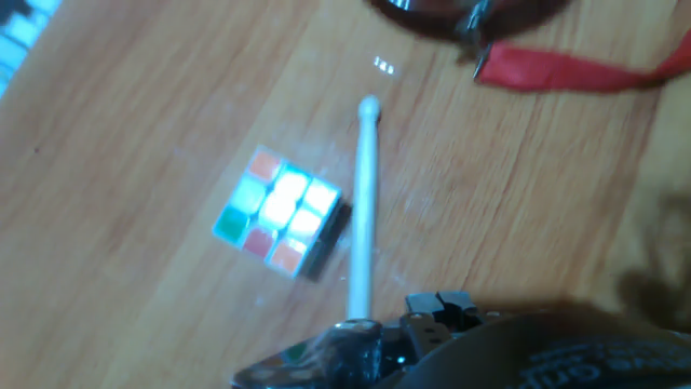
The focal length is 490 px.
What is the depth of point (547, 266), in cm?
32.5
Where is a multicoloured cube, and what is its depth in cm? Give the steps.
Location: (276, 219)
Endpoints: (258, 256), (305, 172)
Size in pixels = √((305 - 258)² + (256 - 172)²) = 96 px
Actual size ≈ 5.4 cm
Distance from the camera = focal length · actual size / size in pixels = 490 · 5.4 / 96 = 27.6 cm
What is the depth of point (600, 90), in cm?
32.7
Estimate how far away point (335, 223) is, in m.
0.33
